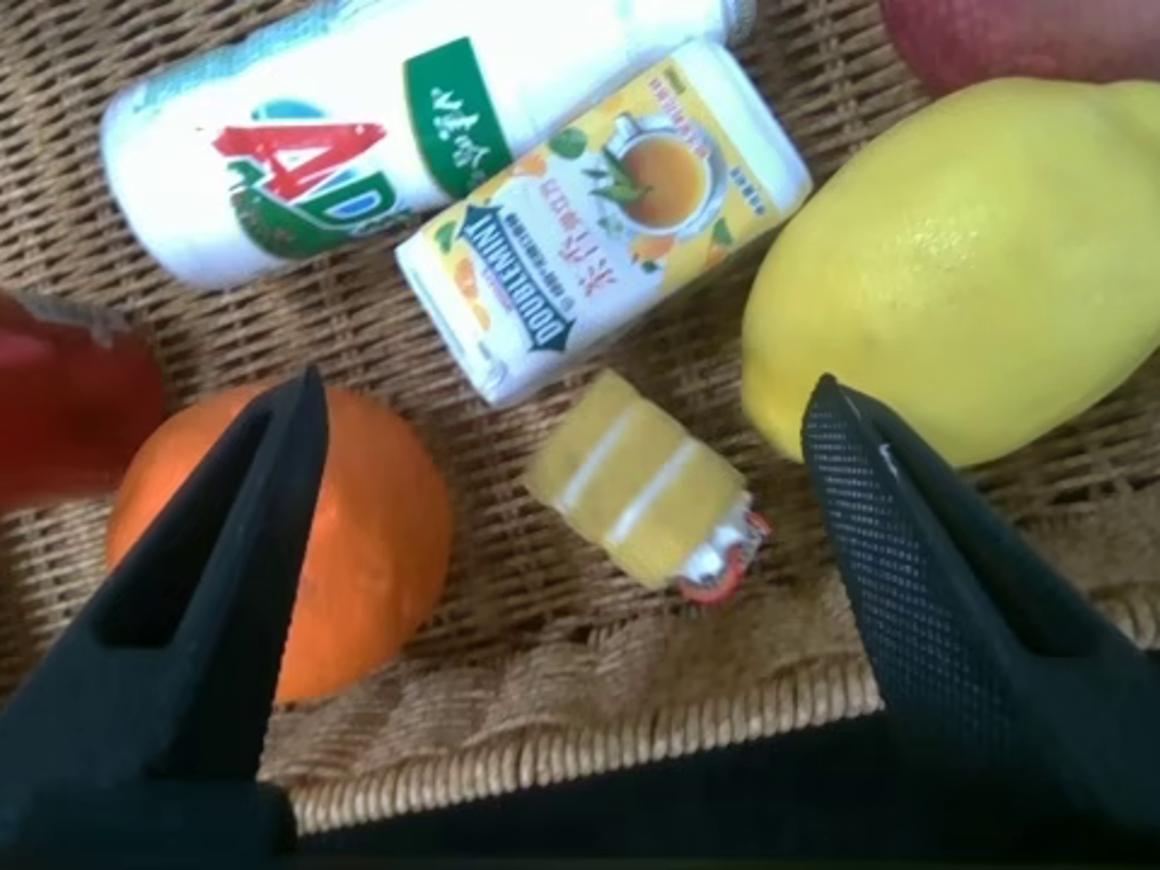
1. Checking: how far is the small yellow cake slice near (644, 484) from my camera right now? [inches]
5.4
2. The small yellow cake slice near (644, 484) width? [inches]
1.0
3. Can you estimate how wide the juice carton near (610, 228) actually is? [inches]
1.6
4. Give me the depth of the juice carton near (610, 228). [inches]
6.3
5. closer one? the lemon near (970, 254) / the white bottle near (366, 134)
lemon
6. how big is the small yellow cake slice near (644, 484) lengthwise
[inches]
1.7
